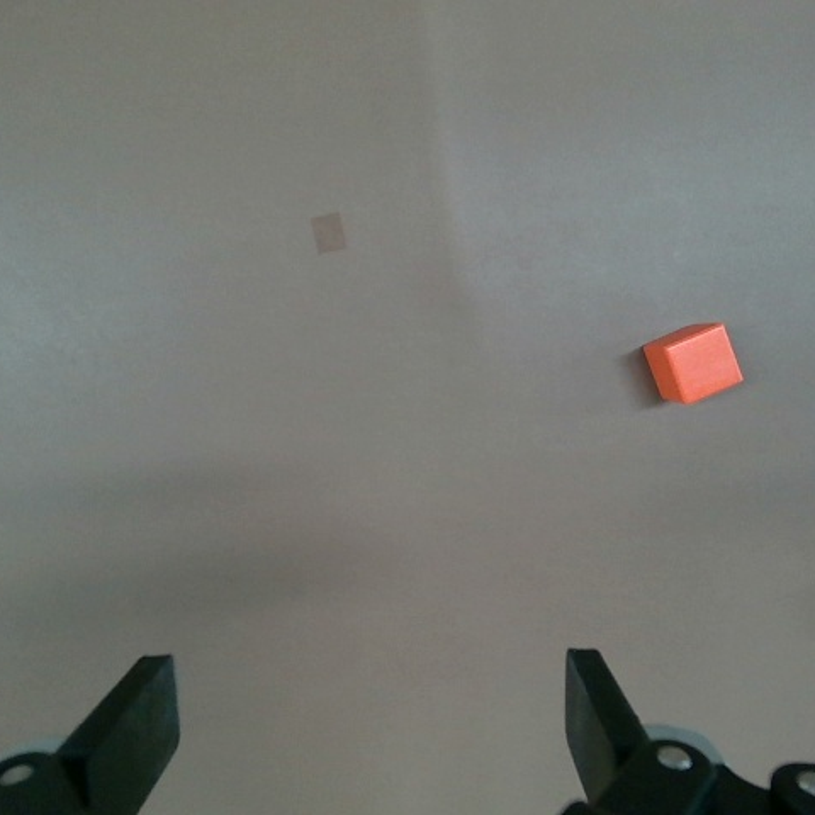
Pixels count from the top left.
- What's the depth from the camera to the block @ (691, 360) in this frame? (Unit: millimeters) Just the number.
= 501
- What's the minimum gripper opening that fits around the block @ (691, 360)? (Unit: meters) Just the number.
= 0.062
